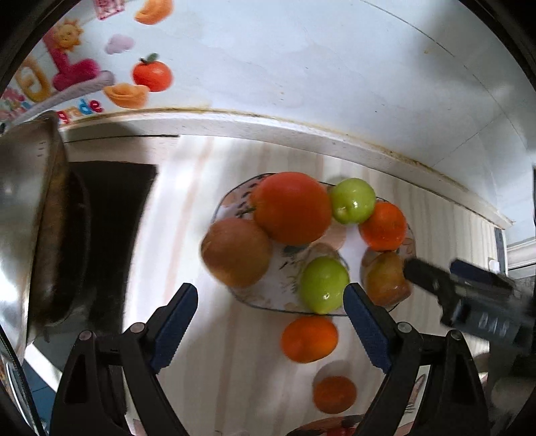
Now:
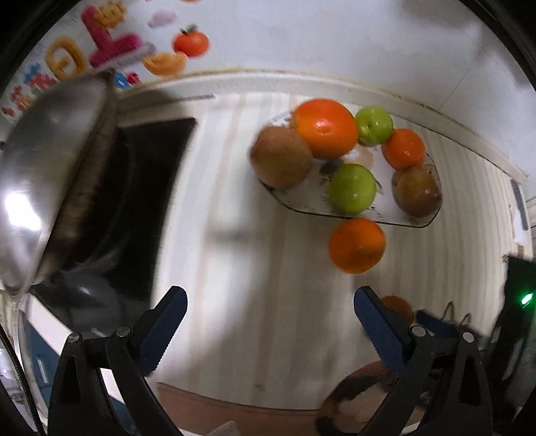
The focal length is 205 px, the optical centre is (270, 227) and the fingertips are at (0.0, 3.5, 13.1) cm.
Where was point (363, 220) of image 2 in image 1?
[319, 317]
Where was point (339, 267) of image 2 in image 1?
[288, 360]
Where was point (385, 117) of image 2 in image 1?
[367, 196]
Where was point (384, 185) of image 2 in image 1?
[352, 265]
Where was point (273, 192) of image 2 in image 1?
[227, 285]
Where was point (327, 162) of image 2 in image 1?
[291, 245]
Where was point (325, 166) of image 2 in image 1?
[288, 247]
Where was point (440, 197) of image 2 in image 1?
[408, 290]
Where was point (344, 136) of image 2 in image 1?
[314, 224]
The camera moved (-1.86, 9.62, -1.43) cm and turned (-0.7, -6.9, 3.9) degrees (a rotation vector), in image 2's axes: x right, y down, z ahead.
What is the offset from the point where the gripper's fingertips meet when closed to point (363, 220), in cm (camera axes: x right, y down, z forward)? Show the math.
Match in image 1: (319, 317)
Lens distortion: too large to triangulate
Depth by eye ≈ 19.2 cm
Right of the camera ≈ 9.4 cm
Down from the camera ≈ -0.7 cm
Offset = (right, down, depth) - fingertips = (9.4, -0.7, 19.2) - (0.0, 3.5, 13.1) = (9.4, -4.2, 6.1) cm
Would the fingertips close on that exact spot? no
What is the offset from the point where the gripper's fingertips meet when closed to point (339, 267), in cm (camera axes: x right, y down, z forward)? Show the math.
Match in image 1: (288, 360)
Lens distortion: too large to triangulate
Depth by eye ≈ 19.7 cm
Right of the camera ≈ 7.0 cm
Down from the camera ≈ 4.0 cm
Offset = (right, down, depth) - fingertips = (7.0, 4.0, 19.7) - (0.0, 3.5, 13.1) = (7.0, 0.5, 6.6) cm
Would the fingertips close on that exact spot? no
